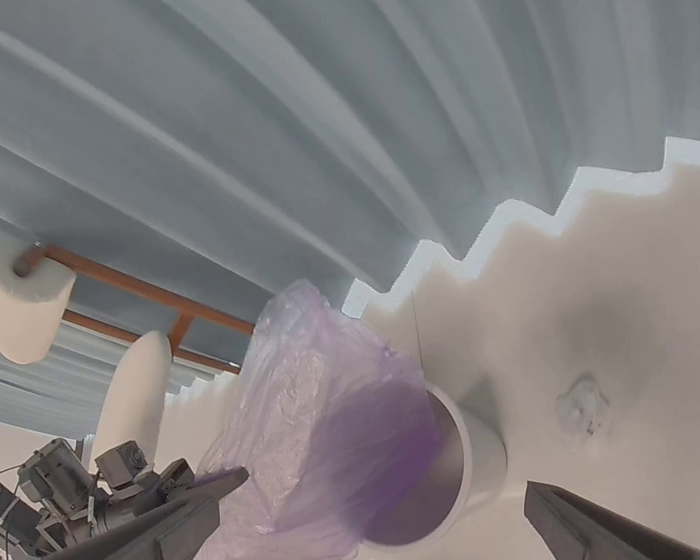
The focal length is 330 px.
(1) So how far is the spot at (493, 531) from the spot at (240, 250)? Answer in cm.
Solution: ~70.4 centimeters
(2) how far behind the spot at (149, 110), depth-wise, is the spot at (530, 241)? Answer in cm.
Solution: ~18.8 centimeters
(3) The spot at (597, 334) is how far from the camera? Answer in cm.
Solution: ~46.4 centimeters
